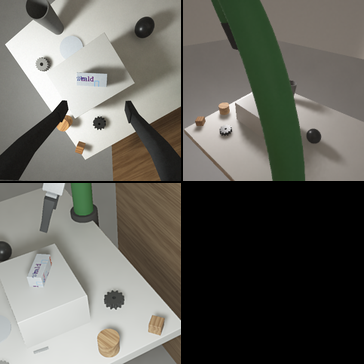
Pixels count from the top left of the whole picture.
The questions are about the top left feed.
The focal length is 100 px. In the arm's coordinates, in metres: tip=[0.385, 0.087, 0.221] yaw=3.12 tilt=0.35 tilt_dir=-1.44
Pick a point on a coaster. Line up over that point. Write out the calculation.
Coaster: pixel (70, 46)
Where the gripper would land: (102, 92)
Gap right in the picture ≈ -0.130 m
Gap up in the picture ≈ 0.164 m
Picture right, in the arm's axes = (cos(yaw), sin(yaw)) = (cos(3.12), sin(3.12)) = (-1.000, 0.022)
Picture up, in the arm's axes = (-sin(yaw), cos(yaw)) = (-0.022, -1.000)
Move = gap right × picture right + gap up × picture up = -0.130 × (-1.000, 0.022) + 0.164 × (-0.022, -1.000) = (0.126, -0.167) m
Goal = tip + move = (0.385, 0.087) + (0.126, -0.167) = (0.511, -0.080) m
Length of the move = √(0.126² + (-0.167)²) = 0.209 m
Lined up before the move (within 0.02 m)? 0.209 ≥ 0.02, so no
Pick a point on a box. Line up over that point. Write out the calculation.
Box: pixel (91, 79)
Where the gripper would land: (102, 92)
Gap right in the picture ≈ -0.026 m
Gap up in the picture ≈ 0.037 m
Picture right, in the arm's axes = (cos(yaw), sin(yaw)) = (cos(3.12), sin(3.12)) = (-1.000, 0.022)
Picture up, in the arm's axes = (-sin(yaw), cos(yaw)) = (-0.022, -1.000)
Move = gap right × picture right + gap up × picture up = -0.026 × (-1.000, 0.022) + 0.037 × (-0.022, -1.000) = (0.025, -0.038) m
Goal = tip + move = (0.385, 0.087) + (0.025, -0.038) = (0.410, 0.049) m
Length of the move = √(0.025² + (-0.038)²) = 0.045 m
Lined up before the move (within 0.02 m)? 0.045 ≥ 0.02, so no
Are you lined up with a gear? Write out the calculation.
Gear: pixel (98, 125)
Where the gripper would land: (102, 92)
Gap right in the picture ≈ -0.021 m
Gap up in the picture ≈ -0.138 m
Picture right, in the arm's axes = (cos(yaw), sin(yaw)) = (cos(3.12), sin(3.12)) = (-1.000, 0.022)
Picture up, in the arm's axes = (-sin(yaw), cos(yaw)) = (-0.022, -1.000)
Move = gap right × picture right + gap up × picture up = -0.021 × (-1.000, 0.022) + (-0.138) × (-0.022, -1.000) = (0.024, 0.138) m
Goal = tip + move = (0.385, 0.087) + (0.024, 0.138) = (0.409, 0.225) m
Length of the move = √(0.024² + 0.138²) = 0.140 m
Lined up (within 0.02 m)? 0.140 ≥ 0.02, so no
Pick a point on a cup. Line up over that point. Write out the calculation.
Cup: pixel (48, 19)
Where the gripper would land: (102, 92)
Gap right in the picture ≈ -0.157 m
Gap up in the picture ≈ 0.210 m
Picture right, in the arm's axes = (cos(yaw), sin(yaw)) = (cos(3.12), sin(3.12)) = (-1.000, 0.022)
Picture up, in the arm's axes = (-sin(yaw), cos(yaw)) = (-0.022, -1.000)
Move = gap right × picture right + gap up × picture up = -0.157 × (-1.000, 0.022) + 0.210 × (-0.022, -1.000) = (0.152, -0.213) m
Goal = tip + move = (0.385, 0.087) + (0.152, -0.213) = (0.537, -0.126) m
Length of the move = √(0.152² + (-0.213)²) = 0.262 m
Lined up before the move (within 0.02 m)? 0.262 ≥ 0.02, so no
